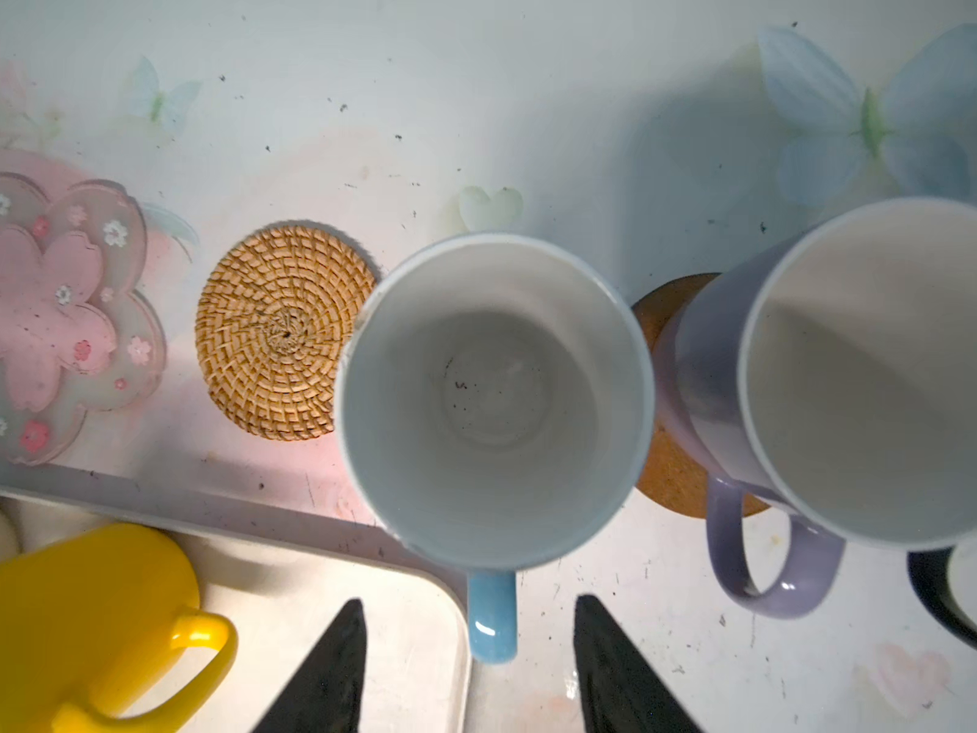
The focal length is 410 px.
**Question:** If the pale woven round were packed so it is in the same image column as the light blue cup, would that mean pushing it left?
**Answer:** no

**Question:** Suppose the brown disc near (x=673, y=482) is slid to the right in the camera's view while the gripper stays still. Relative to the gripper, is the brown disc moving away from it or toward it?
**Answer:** away from it

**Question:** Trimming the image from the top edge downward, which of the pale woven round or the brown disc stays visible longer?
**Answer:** the brown disc

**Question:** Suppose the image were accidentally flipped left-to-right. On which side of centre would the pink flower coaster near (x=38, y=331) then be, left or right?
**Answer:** right

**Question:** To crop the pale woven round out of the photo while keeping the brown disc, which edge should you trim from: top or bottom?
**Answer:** top

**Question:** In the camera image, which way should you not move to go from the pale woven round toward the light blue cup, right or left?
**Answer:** left

